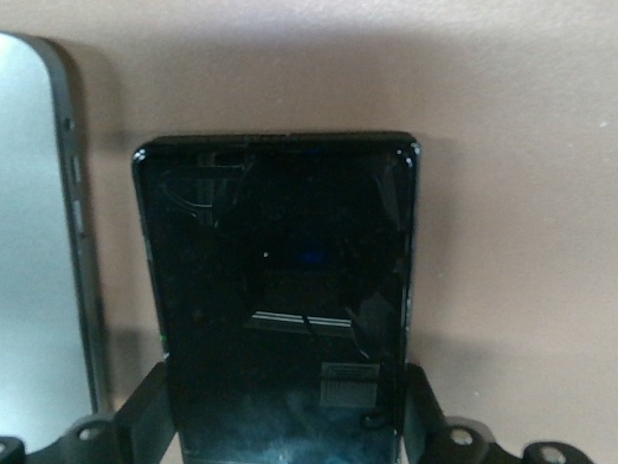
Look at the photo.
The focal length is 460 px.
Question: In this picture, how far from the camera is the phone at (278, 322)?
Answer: 12.6 centimetres

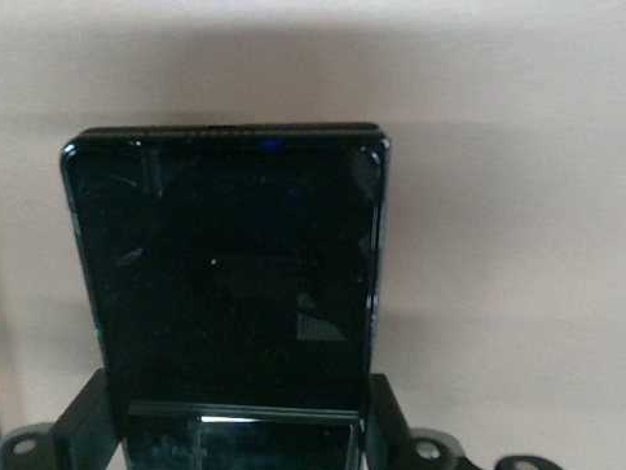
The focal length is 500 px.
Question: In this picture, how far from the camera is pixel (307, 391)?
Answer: 13.7 centimetres

